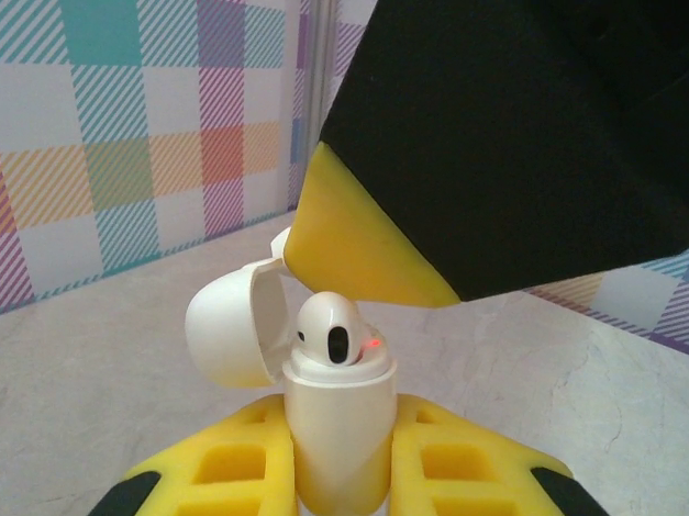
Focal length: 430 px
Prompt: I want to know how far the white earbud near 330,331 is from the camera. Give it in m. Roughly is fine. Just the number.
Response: 0.07

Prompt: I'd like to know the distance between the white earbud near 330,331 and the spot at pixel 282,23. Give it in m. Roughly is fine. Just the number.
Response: 0.77

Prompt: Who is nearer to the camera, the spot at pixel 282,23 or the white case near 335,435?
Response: white case near 335,435

